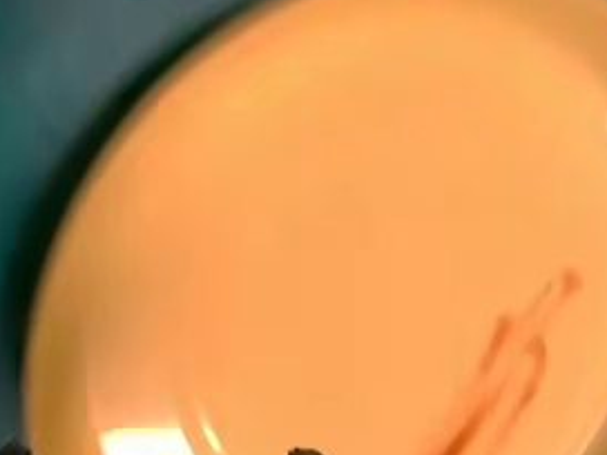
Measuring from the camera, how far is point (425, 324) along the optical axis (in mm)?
199

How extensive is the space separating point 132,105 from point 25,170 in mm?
27

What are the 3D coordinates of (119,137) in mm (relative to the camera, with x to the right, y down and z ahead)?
(-40, -20, 154)

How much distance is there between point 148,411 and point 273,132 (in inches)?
2.85

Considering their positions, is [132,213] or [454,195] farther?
[454,195]

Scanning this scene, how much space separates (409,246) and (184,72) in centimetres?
7.3

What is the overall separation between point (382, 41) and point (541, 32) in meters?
0.042

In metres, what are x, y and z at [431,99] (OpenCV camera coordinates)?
(0.029, -0.031, 0.181)

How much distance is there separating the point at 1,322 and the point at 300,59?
0.090m

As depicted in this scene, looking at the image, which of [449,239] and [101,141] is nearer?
[101,141]

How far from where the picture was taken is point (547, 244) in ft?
0.686

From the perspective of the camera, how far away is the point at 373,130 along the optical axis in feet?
0.581

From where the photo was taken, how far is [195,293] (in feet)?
0.552

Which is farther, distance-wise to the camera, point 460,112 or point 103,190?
point 460,112

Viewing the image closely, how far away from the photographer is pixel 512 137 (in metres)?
0.194

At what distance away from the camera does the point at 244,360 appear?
0.584ft

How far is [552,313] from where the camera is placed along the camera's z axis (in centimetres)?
21.7

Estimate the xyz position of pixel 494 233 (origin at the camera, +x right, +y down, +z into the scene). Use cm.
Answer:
(4.8, 0.1, 20.0)

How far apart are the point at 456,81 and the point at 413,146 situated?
0.018 meters

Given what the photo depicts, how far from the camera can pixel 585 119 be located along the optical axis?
0.202m

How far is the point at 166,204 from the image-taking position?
0.160 metres
